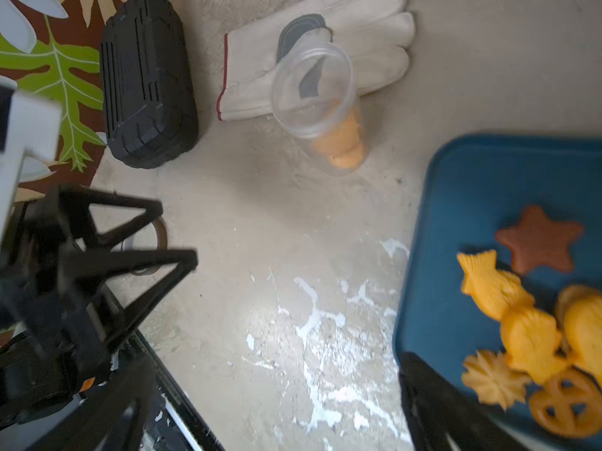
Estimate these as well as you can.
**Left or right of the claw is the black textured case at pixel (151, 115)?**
Left, judging by the image.

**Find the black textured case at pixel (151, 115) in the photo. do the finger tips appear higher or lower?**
In the photo, the finger tips appear lower than the black textured case at pixel (151, 115).

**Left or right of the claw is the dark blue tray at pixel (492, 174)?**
Right, judging by the image.

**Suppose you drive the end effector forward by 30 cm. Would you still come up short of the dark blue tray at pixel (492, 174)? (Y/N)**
N

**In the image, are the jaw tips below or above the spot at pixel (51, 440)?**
The jaw tips appear above the spot at pixel (51, 440) in the image.

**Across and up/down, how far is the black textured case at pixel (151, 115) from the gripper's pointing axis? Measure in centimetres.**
Go 17 cm left and 6 cm up.

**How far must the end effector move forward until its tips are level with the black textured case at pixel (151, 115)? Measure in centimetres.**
31 cm along the approach axis.

